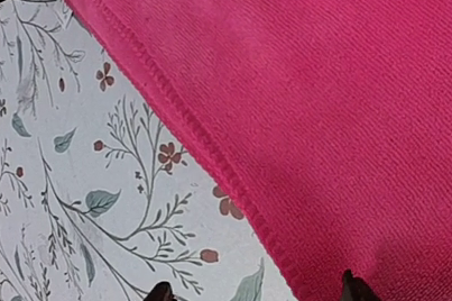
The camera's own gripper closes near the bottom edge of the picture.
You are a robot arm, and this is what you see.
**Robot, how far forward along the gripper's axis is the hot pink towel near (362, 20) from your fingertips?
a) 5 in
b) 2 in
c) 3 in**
b) 2 in

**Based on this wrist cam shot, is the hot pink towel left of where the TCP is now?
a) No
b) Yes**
a) No

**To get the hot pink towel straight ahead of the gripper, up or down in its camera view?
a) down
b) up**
b) up

